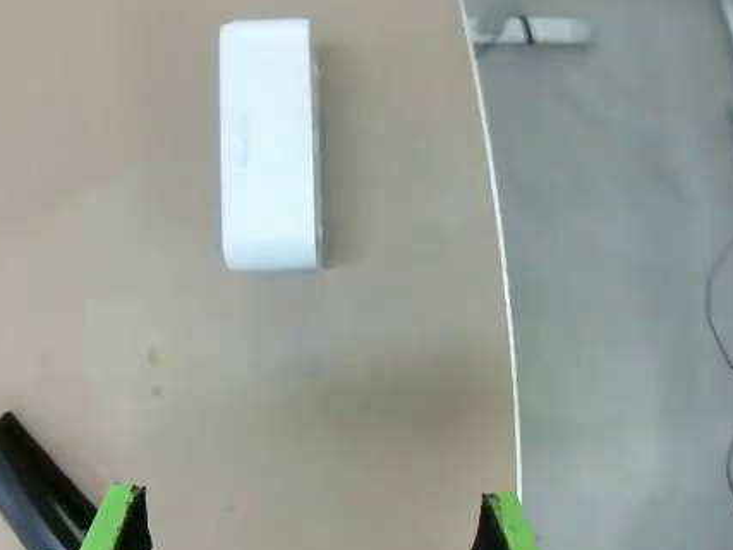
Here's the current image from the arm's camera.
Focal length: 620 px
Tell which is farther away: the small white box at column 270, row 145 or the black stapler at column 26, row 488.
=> black stapler
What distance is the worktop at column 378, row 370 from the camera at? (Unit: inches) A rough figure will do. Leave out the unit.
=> 15
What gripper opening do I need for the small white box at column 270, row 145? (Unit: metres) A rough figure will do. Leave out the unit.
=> 0.05
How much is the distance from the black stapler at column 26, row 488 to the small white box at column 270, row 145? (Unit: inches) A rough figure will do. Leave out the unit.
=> 10
